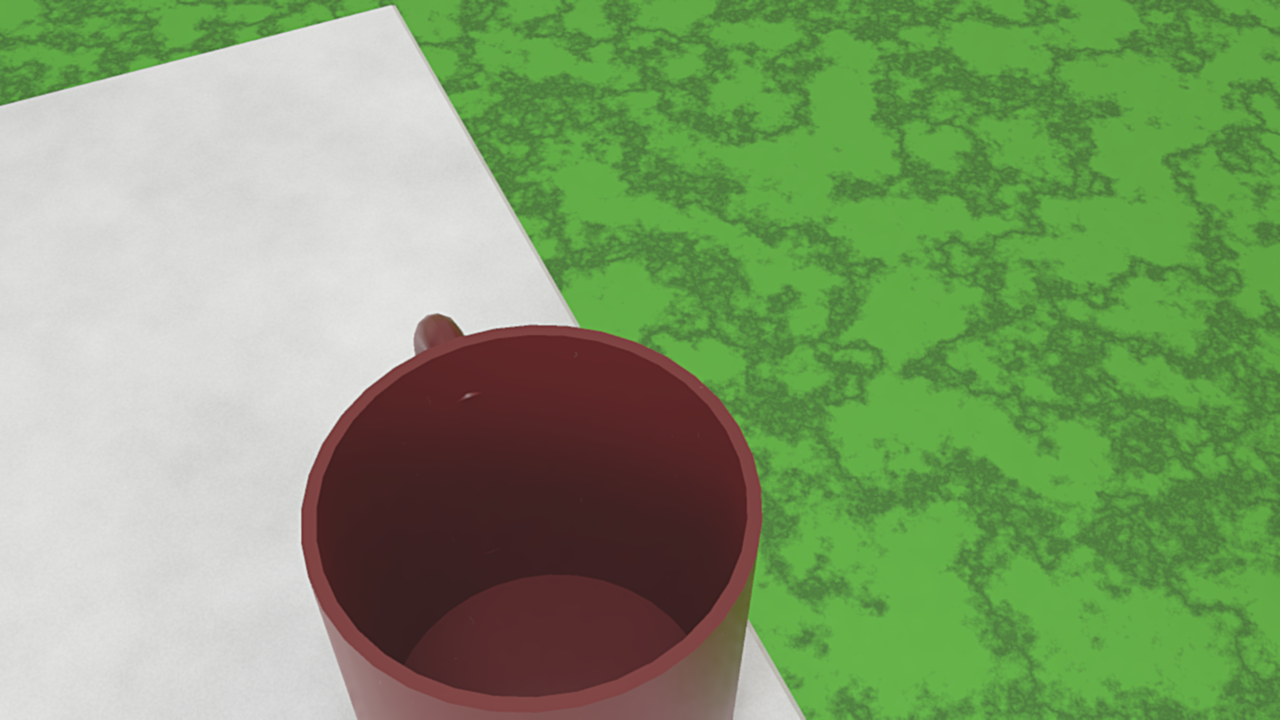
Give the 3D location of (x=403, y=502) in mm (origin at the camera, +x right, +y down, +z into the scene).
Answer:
(-56, 34, 320)

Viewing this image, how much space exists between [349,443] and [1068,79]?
1.518m

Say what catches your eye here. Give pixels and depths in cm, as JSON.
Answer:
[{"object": "mug", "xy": [534, 533], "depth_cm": 36.1}]

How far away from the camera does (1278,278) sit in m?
1.437

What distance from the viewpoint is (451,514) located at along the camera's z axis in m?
0.340

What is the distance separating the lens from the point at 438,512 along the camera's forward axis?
0.335 metres

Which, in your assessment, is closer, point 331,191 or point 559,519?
point 559,519

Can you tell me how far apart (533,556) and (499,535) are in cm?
1.6

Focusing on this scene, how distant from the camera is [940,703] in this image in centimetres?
112.6

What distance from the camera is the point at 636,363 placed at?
0.978ft

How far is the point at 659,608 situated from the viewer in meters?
0.372

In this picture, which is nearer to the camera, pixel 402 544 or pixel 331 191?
pixel 402 544

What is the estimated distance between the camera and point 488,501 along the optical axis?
13.54 inches

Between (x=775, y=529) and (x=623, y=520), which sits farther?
(x=775, y=529)

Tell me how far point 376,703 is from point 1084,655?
100.5cm

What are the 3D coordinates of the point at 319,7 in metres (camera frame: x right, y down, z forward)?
(-0.405, -0.445, 1.716)

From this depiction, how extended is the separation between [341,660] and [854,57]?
4.906ft

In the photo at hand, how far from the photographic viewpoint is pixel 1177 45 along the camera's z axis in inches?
66.41
